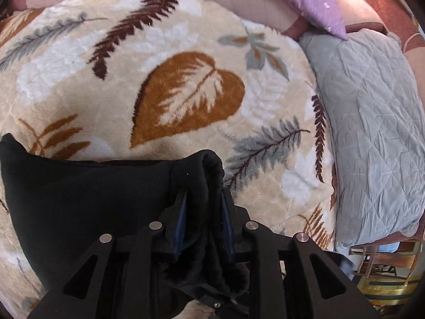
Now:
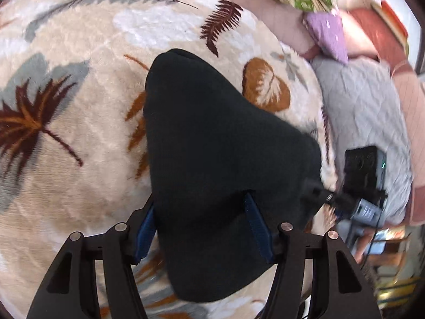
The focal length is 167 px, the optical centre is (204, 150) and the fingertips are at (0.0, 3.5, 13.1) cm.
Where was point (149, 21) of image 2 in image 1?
[41, 67]
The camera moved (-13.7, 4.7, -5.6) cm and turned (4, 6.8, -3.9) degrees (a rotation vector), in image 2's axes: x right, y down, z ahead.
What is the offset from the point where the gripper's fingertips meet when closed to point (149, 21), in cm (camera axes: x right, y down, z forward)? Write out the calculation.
Same point in image 1: (41, 67)
Lens distortion: too large to triangulate
Estimated depth ≈ 14.8 cm
Right of the camera ≈ -6.5 cm
Down from the camera ≈ -15.4 cm
From the fingertips = (right, down, depth) - fingertips = (-6.5, -15.4, 14.8) - (0.0, 3.5, 13.1) = (-6.5, -18.9, 1.7) cm
Between the fingers? no
